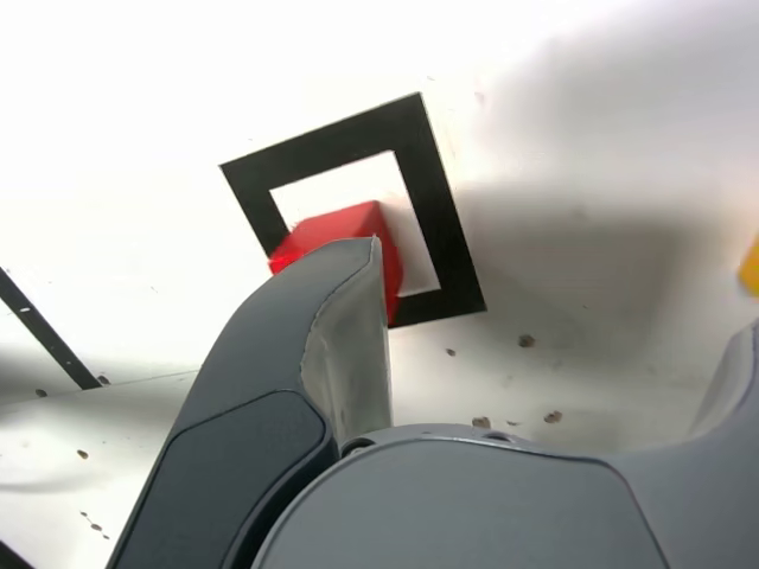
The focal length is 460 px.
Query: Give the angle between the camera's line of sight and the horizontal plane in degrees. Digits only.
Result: 56
